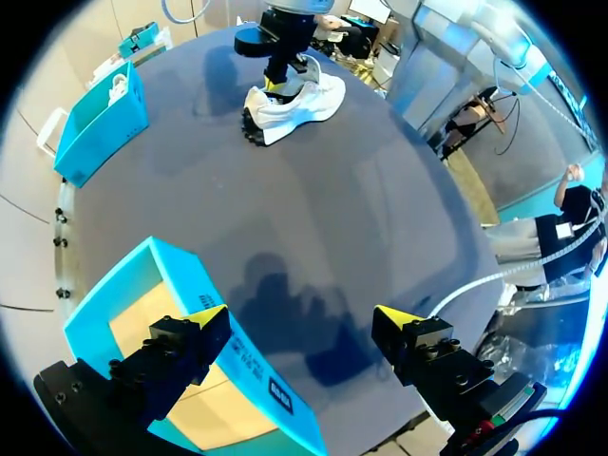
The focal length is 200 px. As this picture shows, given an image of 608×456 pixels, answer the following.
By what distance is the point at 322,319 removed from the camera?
0.317m

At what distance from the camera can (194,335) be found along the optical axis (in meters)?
0.061

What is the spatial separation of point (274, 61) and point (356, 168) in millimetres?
274

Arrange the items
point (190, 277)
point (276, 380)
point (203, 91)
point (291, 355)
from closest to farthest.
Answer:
point (190, 277) < point (276, 380) < point (291, 355) < point (203, 91)

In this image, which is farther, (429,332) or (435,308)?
(435,308)

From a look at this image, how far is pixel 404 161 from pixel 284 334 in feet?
1.516

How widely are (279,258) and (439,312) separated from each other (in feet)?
1.202

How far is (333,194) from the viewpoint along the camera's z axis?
0.377m

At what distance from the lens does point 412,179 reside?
416 millimetres

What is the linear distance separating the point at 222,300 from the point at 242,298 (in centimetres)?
3.4

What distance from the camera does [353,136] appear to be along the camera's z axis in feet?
1.389

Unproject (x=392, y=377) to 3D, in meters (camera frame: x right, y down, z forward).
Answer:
(0.184, 0.295, 0.299)

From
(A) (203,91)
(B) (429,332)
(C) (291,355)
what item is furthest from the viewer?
(A) (203,91)

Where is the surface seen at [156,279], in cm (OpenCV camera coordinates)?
(-24.5, 7.9, 26.6)

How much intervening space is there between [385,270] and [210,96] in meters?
0.605

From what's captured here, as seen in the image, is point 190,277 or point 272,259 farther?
point 272,259

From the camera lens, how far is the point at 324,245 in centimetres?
35.0

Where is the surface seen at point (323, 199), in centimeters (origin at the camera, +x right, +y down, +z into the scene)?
(4.0, -6.1, 37.1)

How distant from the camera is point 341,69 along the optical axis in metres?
0.507

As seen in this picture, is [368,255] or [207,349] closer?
[207,349]

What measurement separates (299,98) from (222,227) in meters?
0.283

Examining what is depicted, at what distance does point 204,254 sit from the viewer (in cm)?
31.9

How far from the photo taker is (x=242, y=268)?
0.323 metres
